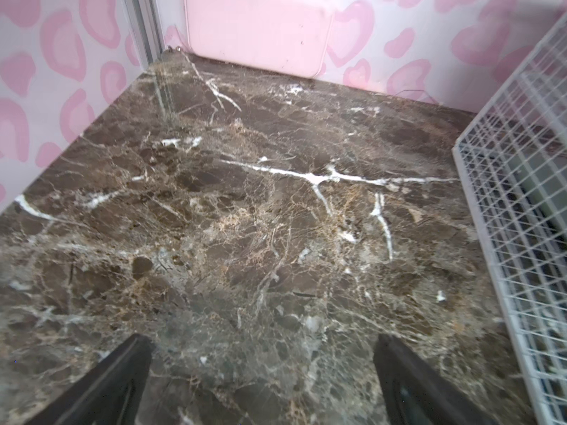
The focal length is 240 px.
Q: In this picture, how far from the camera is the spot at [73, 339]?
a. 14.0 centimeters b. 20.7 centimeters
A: a
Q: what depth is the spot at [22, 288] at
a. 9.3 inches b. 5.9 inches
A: b
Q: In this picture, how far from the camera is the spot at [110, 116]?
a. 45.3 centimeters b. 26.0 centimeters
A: b
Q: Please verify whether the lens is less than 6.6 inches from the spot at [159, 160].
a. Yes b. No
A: b
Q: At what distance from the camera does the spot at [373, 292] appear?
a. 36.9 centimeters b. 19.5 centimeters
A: b
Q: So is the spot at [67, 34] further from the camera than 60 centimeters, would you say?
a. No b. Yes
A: a
